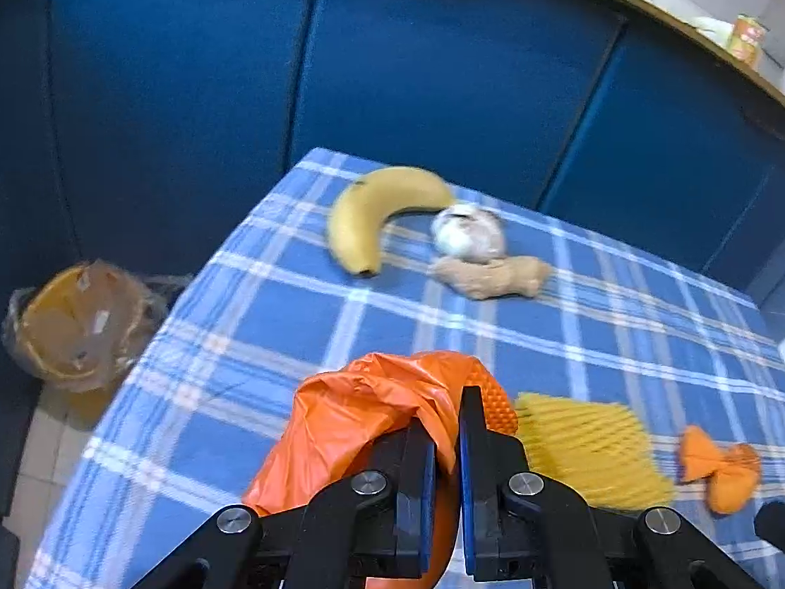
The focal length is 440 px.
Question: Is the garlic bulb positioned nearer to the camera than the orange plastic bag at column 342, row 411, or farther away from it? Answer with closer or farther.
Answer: Farther.

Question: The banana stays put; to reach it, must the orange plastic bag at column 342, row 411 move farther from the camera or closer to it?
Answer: Farther.

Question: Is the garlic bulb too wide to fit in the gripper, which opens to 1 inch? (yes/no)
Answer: Yes.

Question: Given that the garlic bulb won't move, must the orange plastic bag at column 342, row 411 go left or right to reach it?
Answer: Right.

